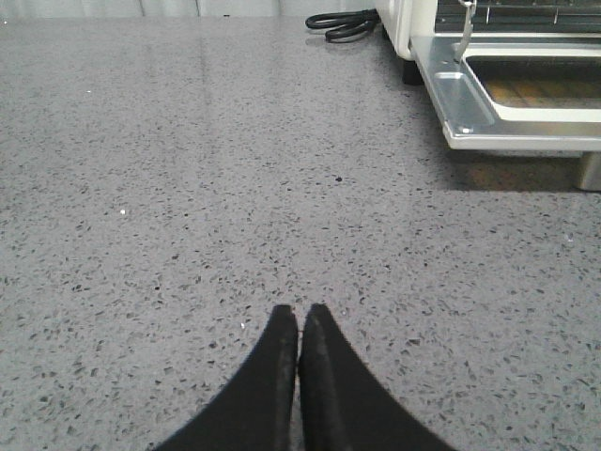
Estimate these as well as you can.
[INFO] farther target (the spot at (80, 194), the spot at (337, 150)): The spot at (337, 150).
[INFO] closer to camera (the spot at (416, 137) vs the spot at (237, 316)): The spot at (237, 316).
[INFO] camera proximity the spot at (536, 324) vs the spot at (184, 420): The spot at (184, 420).
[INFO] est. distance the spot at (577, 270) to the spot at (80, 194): 24.6 cm.
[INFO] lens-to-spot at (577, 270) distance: 19.7 cm.
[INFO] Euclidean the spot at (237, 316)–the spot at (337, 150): 14.4 cm.
